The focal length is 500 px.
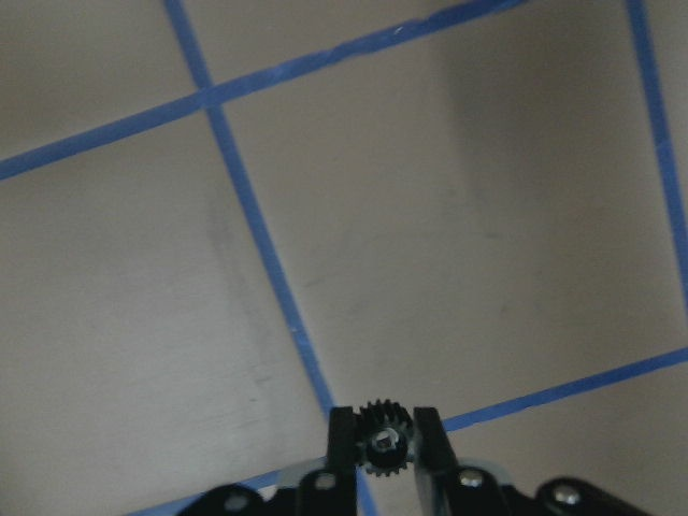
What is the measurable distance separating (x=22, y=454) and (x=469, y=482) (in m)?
0.32

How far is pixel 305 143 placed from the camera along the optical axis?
10.79 inches

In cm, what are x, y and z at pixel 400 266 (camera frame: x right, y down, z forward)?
(3.2, 0.5, 29.3)

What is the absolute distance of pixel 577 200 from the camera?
286 millimetres

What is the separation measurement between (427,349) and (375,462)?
161mm

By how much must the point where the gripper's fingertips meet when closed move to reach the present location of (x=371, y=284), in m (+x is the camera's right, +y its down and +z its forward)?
(0.003, -0.042, 0.135)

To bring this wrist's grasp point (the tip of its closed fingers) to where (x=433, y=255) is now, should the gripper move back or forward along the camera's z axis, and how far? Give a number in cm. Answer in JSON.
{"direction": "forward", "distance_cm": 13.2}

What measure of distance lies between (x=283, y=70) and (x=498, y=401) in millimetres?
236

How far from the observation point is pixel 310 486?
0.11m

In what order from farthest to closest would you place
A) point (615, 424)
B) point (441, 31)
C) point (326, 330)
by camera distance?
1. point (615, 424)
2. point (326, 330)
3. point (441, 31)

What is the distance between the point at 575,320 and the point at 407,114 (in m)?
0.16

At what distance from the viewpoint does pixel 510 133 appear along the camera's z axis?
0.905ft

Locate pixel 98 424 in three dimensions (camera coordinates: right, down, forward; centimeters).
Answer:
(-15.6, 10.4, 31.3)

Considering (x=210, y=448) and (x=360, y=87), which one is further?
(x=210, y=448)

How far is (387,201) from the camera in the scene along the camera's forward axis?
0.28m

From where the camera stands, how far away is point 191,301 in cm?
29.5

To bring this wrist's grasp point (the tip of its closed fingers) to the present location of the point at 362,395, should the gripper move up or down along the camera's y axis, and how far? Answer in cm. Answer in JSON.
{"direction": "down", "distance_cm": 2.8}

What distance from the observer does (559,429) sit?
0.32m

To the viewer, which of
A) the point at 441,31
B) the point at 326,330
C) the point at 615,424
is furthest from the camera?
the point at 615,424

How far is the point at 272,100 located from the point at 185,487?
0.25 m

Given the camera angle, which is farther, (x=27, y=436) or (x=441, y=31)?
(x=27, y=436)

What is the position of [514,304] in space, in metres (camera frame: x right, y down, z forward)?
(0.101, 0.028, 0.301)

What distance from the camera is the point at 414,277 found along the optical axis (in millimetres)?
295

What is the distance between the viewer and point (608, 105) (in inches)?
10.77

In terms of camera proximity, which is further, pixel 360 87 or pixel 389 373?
pixel 389 373

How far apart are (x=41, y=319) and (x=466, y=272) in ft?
0.83

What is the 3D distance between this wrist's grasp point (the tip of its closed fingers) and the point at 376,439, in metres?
0.007
